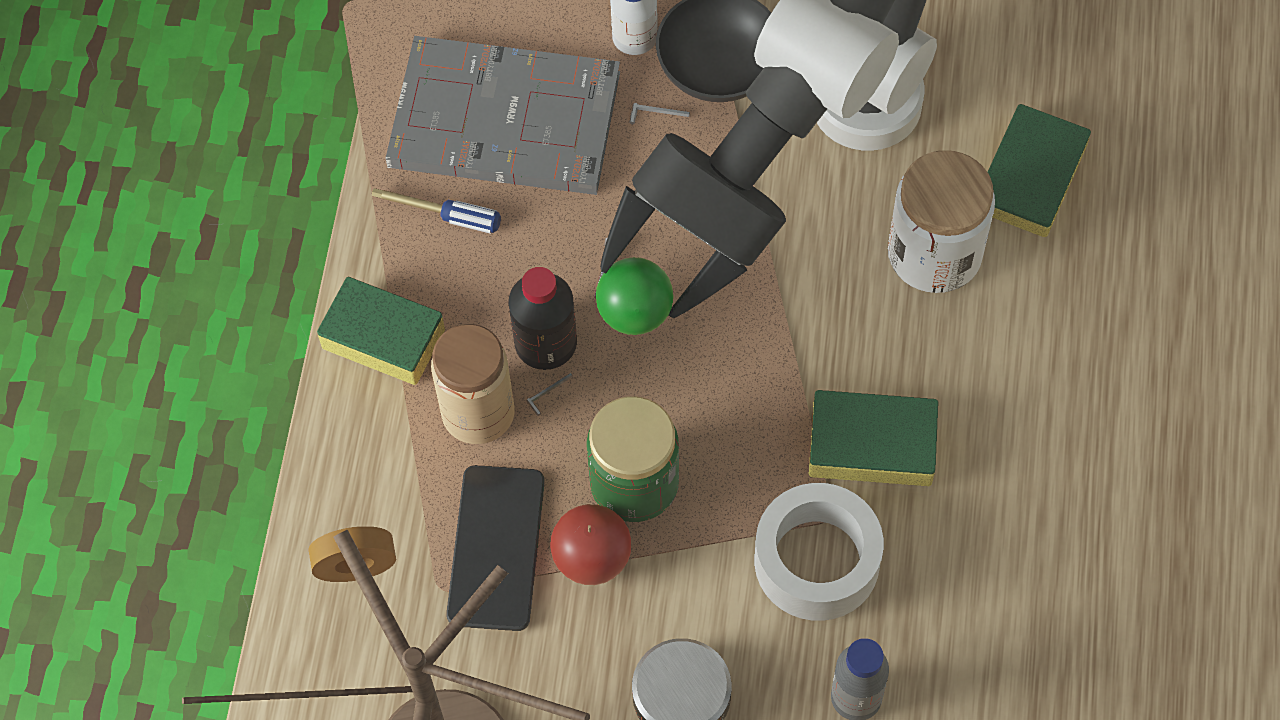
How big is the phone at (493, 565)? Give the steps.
Physical size ≈ 15.1 cm
Endpoints: (486, 628), (504, 467)
Size in pixels = √((504 − 486)² + (628 − 467)²) = 162 px
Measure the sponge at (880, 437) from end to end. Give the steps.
Physical size ≈ 11.2 cm
Endpoints: (811, 433), (936, 442)
Size in pixels = √((936 − 811)² + (442 − 433)²) = 125 px
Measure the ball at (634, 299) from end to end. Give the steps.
Physical size ≈ 6.6 cm
Endpoints: (634, 257), (634, 334)
Size in pixels = 334 − 257 = 77 px
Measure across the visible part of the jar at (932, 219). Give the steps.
Physical size ≈ 8.7 cm
Endpoints: (894, 210), (988, 232)
Size in pixels = √((988 − 894)² + (232 − 210)²) = 97 px
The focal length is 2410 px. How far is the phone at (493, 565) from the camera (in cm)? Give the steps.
Distance from the camera = focal length × physical size / size in pixels = 2410 × 15.1 / 162 = 224.6 cm
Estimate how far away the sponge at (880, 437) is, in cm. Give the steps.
Distance from the camera = focal length × physical size / size in pixels = 2410 × 11.2 / 125 = 215.9 cm
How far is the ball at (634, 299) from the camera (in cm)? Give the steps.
Distance from the camera = focal length × physical size / size in pixels = 2410 × 6.6 / 77 = 206.6 cm
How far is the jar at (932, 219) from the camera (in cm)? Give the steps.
Distance from the camera = focal length × physical size / size in pixels = 2410 × 8.7 / 97 = 216.2 cm
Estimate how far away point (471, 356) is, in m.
2.088
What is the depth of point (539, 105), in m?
2.319
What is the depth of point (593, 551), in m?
2.075
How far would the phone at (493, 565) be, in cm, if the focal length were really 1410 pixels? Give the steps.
Distance from the camera = focal length × physical size / size in pixels = 1410 × 15.1 / 162 = 131.4 cm
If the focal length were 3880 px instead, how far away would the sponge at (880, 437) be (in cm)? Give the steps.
Distance from the camera = focal length × physical size / size in pixels = 3880 × 11.2 / 125 = 347.6 cm
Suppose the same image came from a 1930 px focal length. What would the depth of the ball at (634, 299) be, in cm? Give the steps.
Distance from the camera = focal length × physical size / size in pixels = 1930 × 6.6 / 77 = 165.4 cm
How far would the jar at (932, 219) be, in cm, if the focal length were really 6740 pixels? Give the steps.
Distance from the camera = focal length × physical size / size in pixels = 6740 × 8.7 / 97 = 604.5 cm
